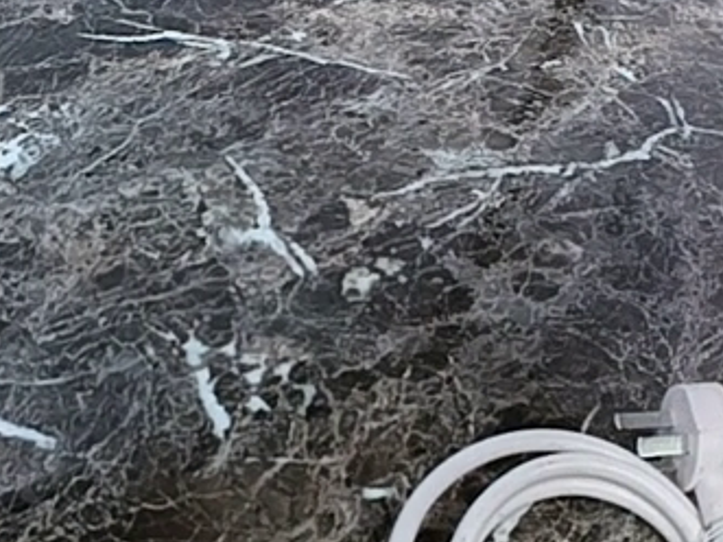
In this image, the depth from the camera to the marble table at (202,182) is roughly 301mm.
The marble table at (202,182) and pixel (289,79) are 82mm apart.
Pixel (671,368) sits 275mm from the camera.
